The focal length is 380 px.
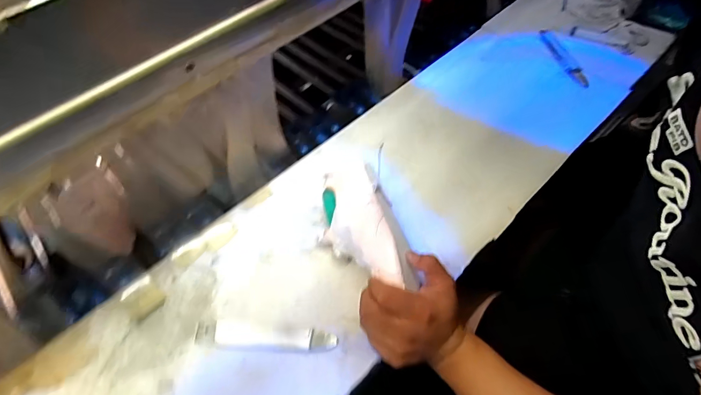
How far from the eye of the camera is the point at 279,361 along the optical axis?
43.5cm

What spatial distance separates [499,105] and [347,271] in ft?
1.303

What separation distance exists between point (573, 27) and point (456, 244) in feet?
1.790

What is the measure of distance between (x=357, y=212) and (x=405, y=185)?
0.120 meters

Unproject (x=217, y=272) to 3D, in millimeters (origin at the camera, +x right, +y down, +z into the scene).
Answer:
(-179, 100, 504)

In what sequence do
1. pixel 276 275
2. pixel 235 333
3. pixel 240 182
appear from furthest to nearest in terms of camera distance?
1. pixel 240 182
2. pixel 276 275
3. pixel 235 333

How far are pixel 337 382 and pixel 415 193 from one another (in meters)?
0.272

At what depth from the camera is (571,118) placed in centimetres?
62.5

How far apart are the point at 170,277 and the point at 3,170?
0.223 m

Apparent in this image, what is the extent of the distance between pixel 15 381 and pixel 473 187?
626 mm

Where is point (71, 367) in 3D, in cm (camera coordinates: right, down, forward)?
(-32.7, 19.8, 43.9)

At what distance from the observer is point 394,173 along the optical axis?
57.2 cm

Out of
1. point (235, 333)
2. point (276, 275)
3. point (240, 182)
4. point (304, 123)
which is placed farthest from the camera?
point (304, 123)

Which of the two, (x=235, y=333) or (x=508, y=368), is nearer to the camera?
(x=508, y=368)

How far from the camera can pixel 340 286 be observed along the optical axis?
48.0 centimetres

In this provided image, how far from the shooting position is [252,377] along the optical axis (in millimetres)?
430

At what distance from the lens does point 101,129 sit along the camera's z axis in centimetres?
37.5

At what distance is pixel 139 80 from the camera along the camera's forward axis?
37.3 centimetres

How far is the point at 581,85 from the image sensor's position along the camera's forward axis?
2.146 feet

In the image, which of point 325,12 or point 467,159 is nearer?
point 325,12

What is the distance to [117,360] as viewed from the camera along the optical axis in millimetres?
443

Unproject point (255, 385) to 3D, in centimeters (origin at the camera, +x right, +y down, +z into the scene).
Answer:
(-10.7, 21.3, 42.7)

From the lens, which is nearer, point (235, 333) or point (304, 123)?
point (235, 333)
